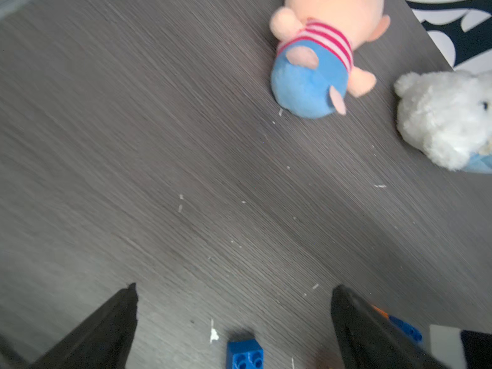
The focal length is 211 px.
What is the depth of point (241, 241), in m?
0.229
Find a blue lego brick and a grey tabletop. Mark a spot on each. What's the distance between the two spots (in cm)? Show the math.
Blue lego brick: at (245, 357), depth ≈ 19.5 cm
Grey tabletop: at (87, 163), depth ≈ 19.2 cm
Offset across the image ≈ 22.2 cm
Depth offset = 19.5 - 19.2 = 0.3 cm
Distance = sqrt(offset across the image^2 + depth offset^2) = sqrt(22.2^2 + 0.3^2) = 22.2 cm
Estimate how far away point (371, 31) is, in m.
0.240
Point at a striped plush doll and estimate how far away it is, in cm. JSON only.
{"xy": [315, 59], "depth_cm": 19.4}
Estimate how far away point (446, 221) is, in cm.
35.2
